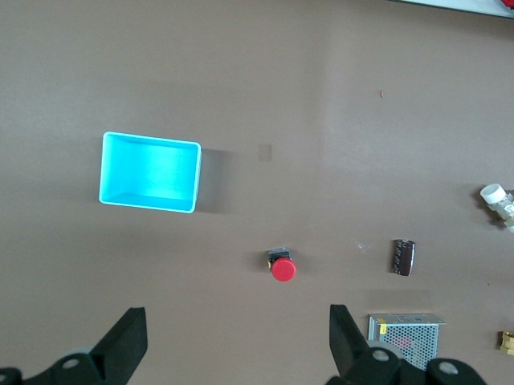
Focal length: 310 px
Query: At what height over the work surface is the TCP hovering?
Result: 15.4 inches
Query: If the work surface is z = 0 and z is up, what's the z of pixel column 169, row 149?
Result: 0.0 inches
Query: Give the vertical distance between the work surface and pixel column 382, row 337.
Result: 1.5 inches
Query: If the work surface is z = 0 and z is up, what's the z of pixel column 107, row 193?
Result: 2.2 inches
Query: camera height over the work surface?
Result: 21.6 inches
